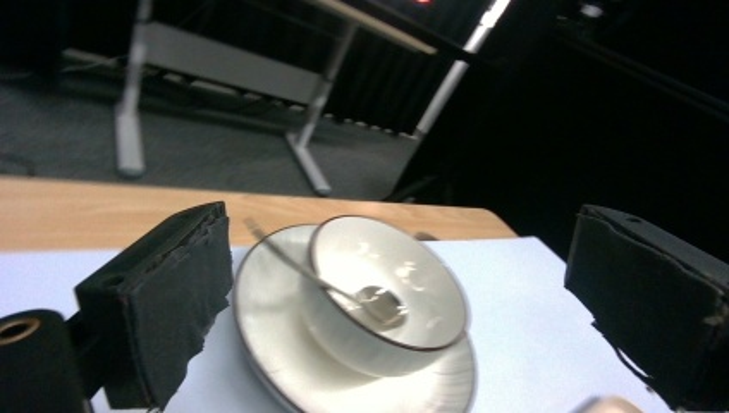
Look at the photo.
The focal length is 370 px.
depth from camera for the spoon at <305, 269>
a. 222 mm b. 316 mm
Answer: a
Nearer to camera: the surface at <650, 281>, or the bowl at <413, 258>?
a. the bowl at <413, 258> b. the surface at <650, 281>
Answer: b
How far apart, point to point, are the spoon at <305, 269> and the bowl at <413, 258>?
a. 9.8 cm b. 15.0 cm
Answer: a
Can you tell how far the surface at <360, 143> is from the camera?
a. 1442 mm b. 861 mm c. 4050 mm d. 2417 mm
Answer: d
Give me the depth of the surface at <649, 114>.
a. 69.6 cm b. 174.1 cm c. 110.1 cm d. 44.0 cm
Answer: c
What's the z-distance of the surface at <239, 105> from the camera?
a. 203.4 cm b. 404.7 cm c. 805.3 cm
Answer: a
